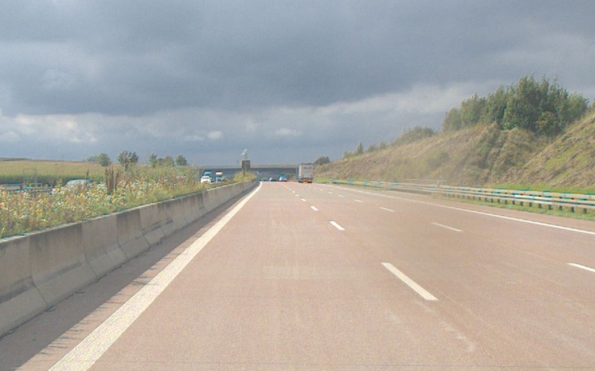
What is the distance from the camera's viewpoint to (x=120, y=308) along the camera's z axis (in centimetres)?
1264

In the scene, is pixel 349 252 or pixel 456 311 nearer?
pixel 456 311

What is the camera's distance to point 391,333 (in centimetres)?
1094

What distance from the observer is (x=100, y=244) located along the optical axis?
17409 millimetres

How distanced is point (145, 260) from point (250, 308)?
7.11m

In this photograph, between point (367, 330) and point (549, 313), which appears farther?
point (549, 313)

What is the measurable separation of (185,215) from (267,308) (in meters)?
21.3

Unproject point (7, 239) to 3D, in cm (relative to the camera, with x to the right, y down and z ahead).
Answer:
(-305, 55, 1171)

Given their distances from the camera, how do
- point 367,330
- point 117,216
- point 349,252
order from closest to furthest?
point 367,330
point 117,216
point 349,252

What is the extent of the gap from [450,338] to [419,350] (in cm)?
80

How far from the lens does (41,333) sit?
10602 mm

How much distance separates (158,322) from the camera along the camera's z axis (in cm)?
1150

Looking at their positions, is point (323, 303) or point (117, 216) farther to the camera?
point (117, 216)

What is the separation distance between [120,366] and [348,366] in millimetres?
1826

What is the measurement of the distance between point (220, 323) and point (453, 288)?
484 centimetres

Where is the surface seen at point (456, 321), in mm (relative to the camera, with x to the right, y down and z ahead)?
(1706, 1399, 12002)

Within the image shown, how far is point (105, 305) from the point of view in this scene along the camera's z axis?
13.0m

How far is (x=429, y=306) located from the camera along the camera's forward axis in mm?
13311

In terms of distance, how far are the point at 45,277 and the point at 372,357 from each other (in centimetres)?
510

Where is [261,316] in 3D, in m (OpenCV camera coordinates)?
(-0.39, 1.36, 12.10)

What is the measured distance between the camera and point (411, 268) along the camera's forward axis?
18.8 m

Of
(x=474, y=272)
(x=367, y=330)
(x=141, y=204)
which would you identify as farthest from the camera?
(x=141, y=204)

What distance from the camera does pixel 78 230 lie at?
51.1 ft
